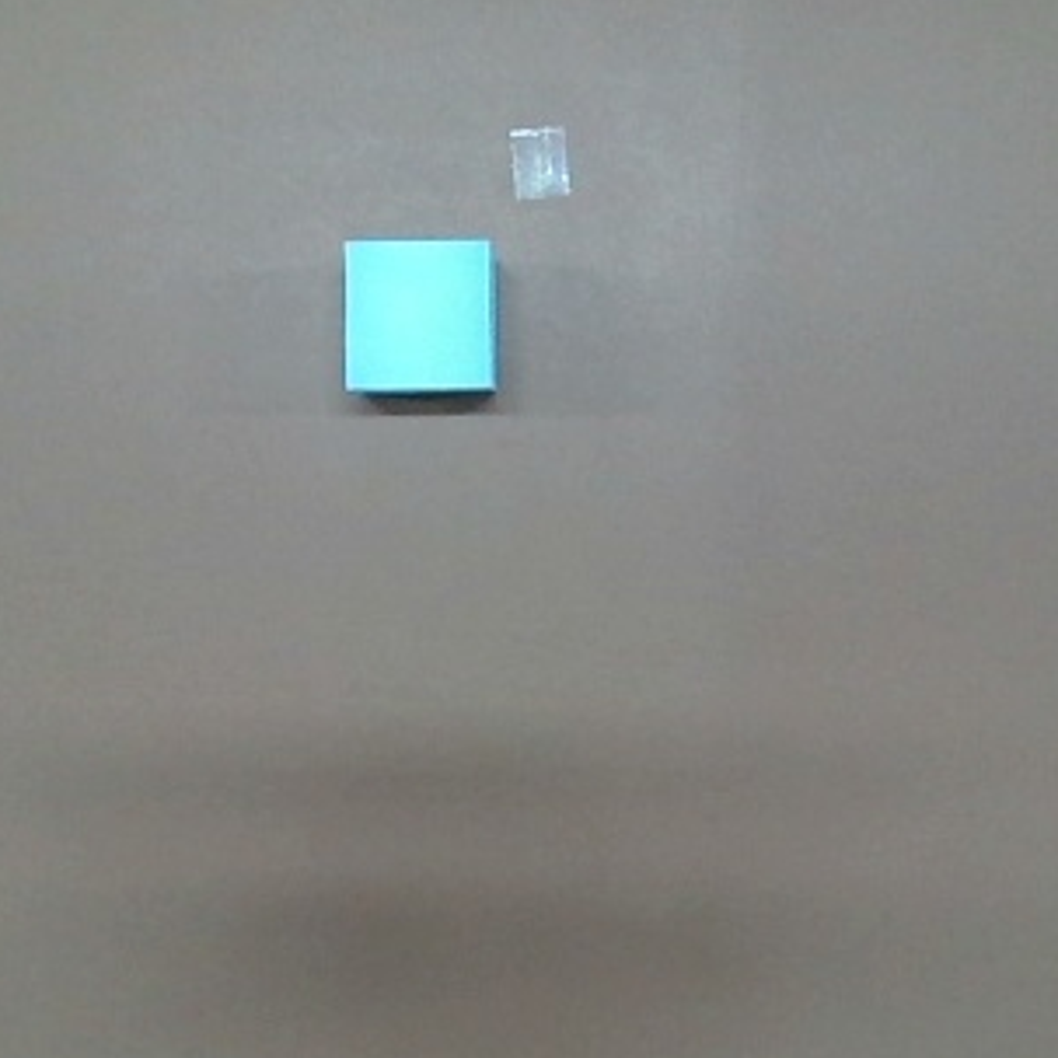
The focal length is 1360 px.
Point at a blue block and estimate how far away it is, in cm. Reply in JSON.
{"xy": [420, 291], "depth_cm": 55.7}
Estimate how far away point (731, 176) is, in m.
0.588
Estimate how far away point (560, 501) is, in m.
0.610
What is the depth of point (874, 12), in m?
0.577
